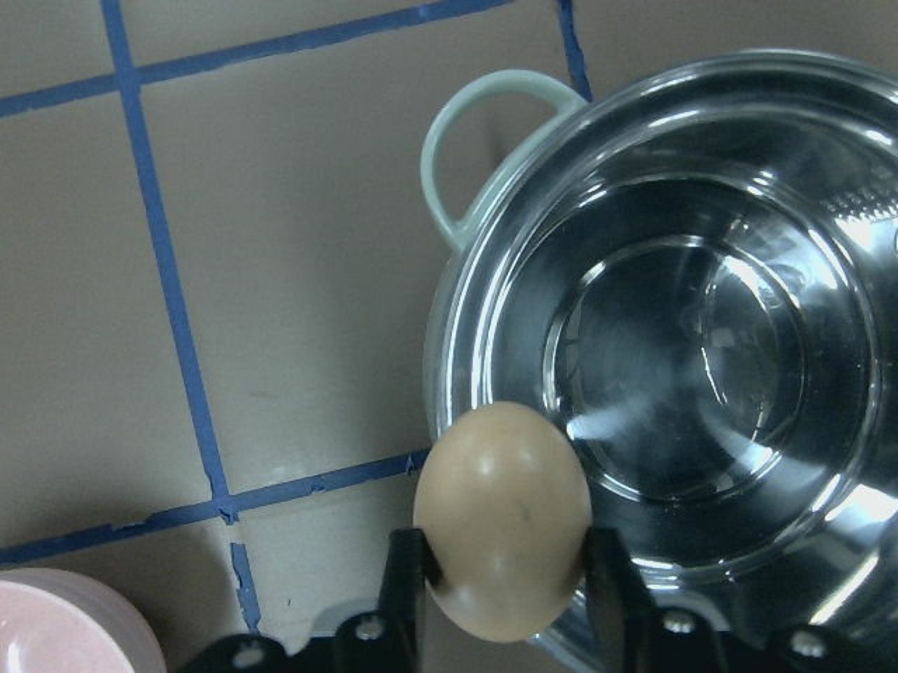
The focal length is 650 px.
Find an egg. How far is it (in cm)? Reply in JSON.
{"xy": [503, 515], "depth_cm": 14.1}
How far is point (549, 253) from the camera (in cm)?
29.9
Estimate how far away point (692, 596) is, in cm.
28.4
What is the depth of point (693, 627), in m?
0.111
